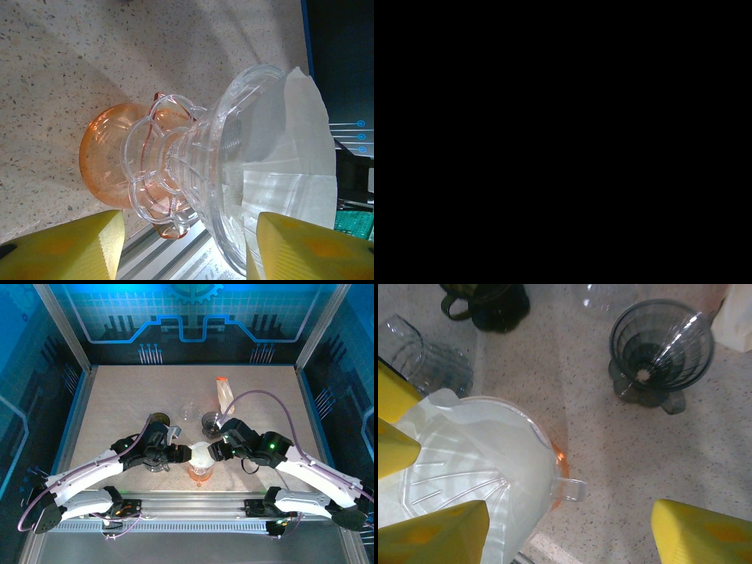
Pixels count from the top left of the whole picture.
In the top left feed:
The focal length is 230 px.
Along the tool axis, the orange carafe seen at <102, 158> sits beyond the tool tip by 5 in.
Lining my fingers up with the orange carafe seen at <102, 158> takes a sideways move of 3 in to the left.
